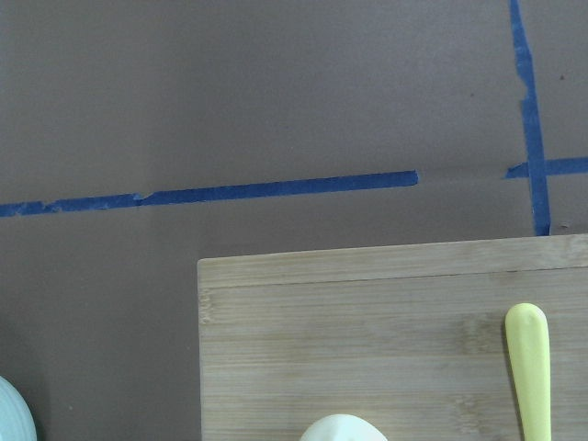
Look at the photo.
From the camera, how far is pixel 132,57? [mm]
323 mm
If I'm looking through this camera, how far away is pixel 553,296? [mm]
243 mm
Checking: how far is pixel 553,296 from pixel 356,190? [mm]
131 mm
